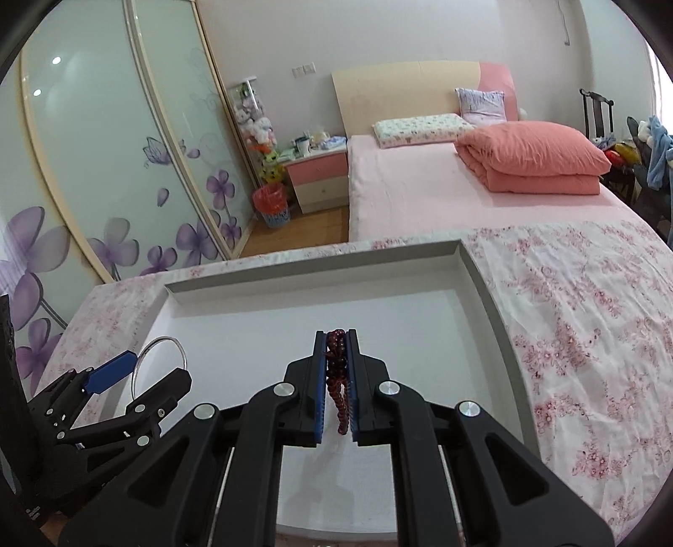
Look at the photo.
Prompt: Quick one: depth of the surface at x=209, y=213? (in cm) A rough figure will do.
Response: 147 centimetres

Prompt: Please compare the surface at x=286, y=63 and the surface at x=130, y=357 and say which is nearer to the camera.
Response: the surface at x=130, y=357

Prompt: Would the surface at x=292, y=409 be farther from the viewpoint than the surface at x=460, y=277? Return a boolean.
Response: false

